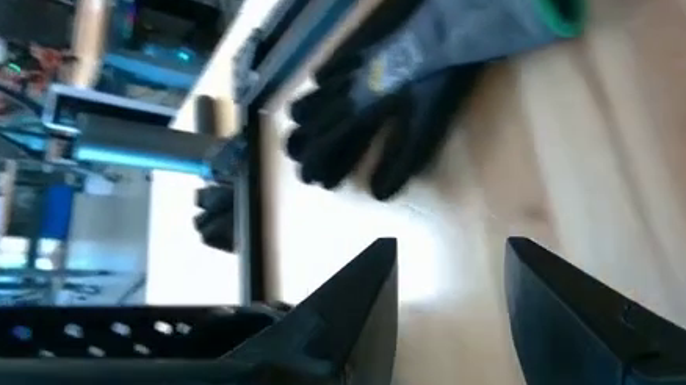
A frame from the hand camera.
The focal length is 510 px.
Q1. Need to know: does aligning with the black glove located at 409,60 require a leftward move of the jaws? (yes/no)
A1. yes

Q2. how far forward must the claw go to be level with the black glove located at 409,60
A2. about 0.209 m

